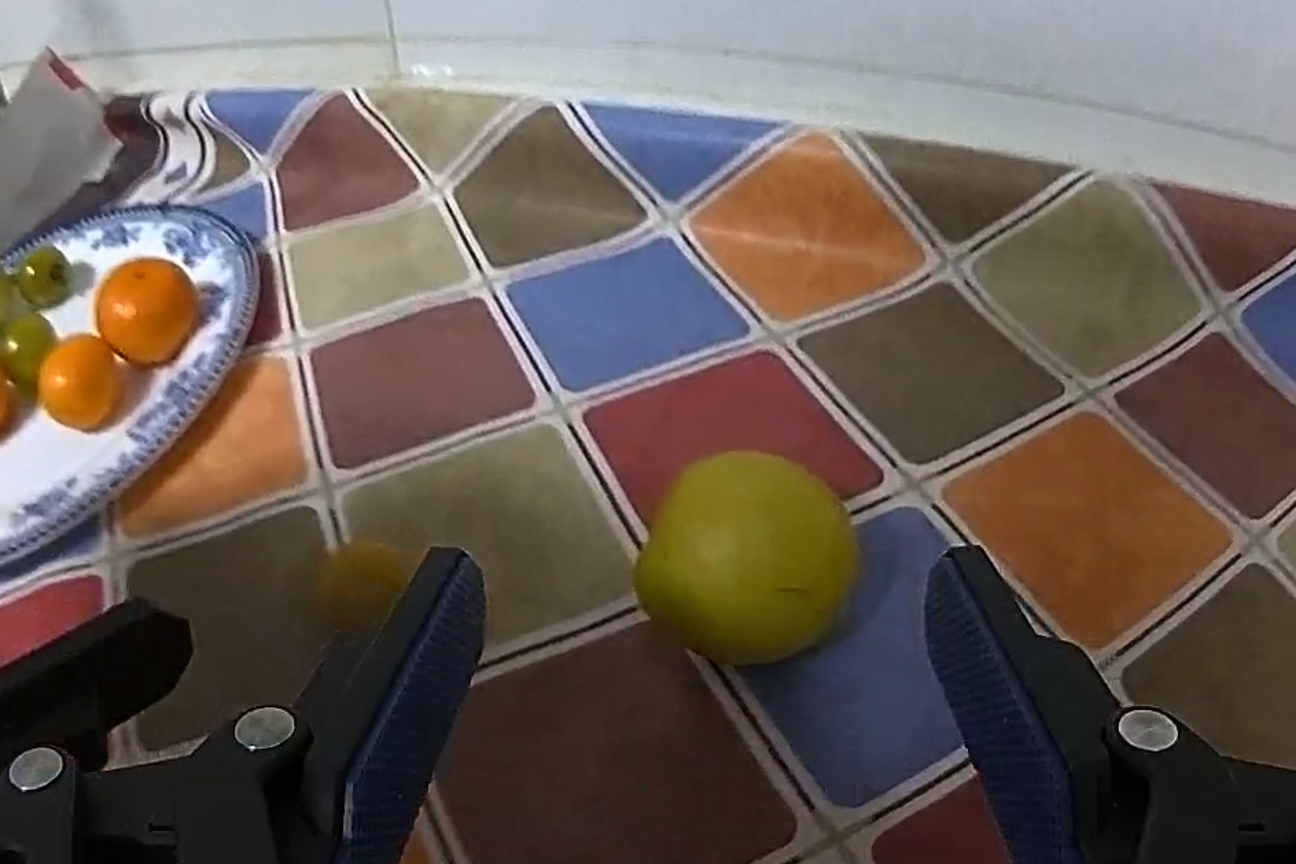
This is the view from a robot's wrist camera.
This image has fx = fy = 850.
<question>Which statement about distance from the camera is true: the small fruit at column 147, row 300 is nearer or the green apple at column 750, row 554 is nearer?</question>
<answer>the green apple is nearer</answer>
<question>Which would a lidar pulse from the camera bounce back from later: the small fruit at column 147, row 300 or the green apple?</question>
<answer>the small fruit</answer>
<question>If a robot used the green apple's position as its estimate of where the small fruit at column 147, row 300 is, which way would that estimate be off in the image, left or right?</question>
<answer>right</answer>
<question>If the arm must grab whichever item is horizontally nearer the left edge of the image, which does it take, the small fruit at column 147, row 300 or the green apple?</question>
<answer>the small fruit</answer>
